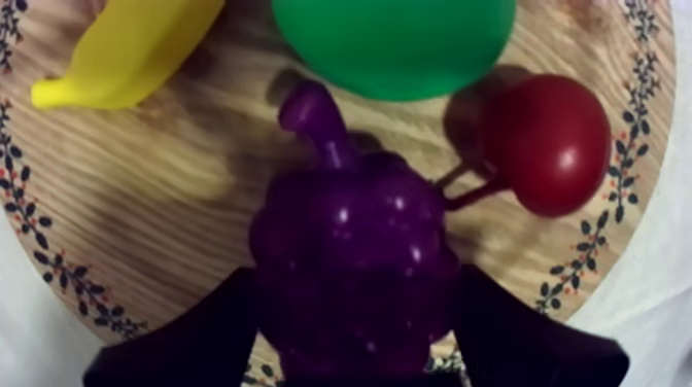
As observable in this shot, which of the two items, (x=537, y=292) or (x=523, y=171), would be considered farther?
(x=537, y=292)

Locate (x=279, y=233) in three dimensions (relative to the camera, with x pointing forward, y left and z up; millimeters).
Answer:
(111, 19, -10)

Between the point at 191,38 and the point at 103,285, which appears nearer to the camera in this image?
the point at 191,38

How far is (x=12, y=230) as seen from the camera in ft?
0.501

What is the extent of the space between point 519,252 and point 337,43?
127 mm

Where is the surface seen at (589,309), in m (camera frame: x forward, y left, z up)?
(0.192, -0.141, -0.065)

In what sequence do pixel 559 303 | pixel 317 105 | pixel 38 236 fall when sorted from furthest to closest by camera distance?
pixel 559 303
pixel 38 236
pixel 317 105

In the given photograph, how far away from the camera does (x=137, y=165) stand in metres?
0.145

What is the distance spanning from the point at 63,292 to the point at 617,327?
12.46 inches

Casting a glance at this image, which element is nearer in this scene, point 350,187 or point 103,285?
point 350,187

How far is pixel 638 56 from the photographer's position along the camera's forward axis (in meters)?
0.136

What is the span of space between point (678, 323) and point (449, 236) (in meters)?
0.228

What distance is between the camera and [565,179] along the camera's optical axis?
11.1cm

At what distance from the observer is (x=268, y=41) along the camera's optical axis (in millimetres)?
135

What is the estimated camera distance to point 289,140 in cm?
14.8

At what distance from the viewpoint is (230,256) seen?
16.2 cm

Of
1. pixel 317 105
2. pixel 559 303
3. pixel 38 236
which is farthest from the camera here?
pixel 559 303

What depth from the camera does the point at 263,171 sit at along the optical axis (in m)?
0.151

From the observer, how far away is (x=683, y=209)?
0.177 meters

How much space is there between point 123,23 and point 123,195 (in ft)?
0.249

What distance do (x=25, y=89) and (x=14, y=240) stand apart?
3.30 inches

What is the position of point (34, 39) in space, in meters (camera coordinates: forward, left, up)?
(0.118, 0.129, 0.065)
